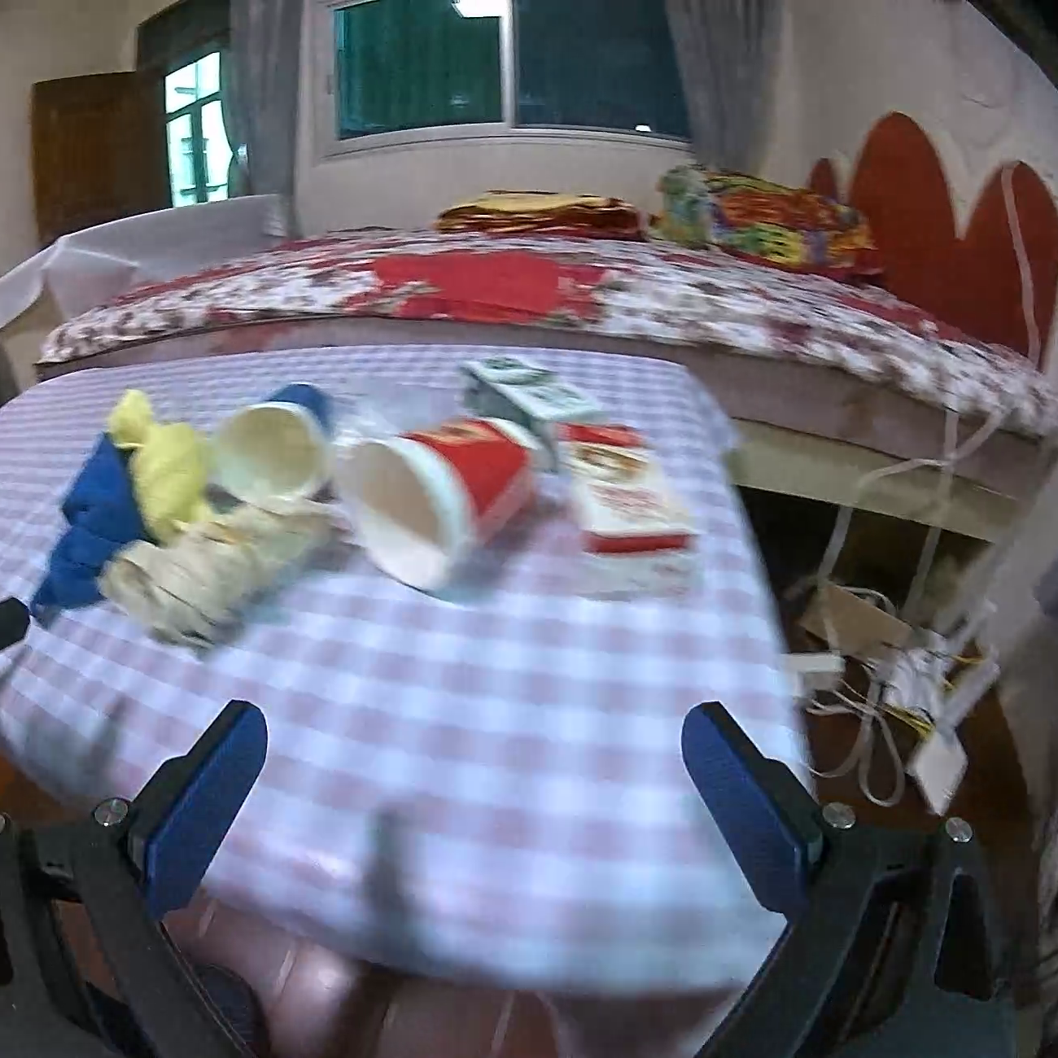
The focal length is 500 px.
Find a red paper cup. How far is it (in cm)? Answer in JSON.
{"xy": [424, 497], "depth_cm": 20.7}
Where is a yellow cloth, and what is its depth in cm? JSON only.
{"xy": [171, 453], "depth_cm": 24.2}
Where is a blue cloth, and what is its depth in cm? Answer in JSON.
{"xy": [102, 516], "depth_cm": 22.5}
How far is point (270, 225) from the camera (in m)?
1.50
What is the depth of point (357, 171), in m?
1.66
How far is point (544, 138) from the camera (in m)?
1.47
